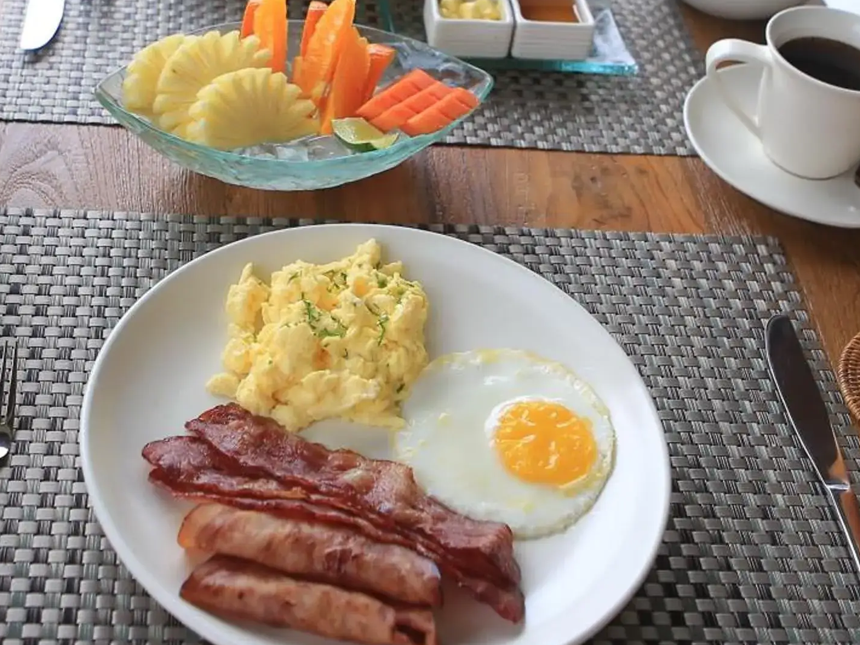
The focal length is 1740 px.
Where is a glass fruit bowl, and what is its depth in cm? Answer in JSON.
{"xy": [307, 150], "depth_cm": 94.7}
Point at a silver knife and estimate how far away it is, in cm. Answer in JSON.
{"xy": [851, 520], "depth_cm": 79.6}
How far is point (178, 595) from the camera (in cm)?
71.1
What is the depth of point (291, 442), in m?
0.784
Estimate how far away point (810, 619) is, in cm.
75.8
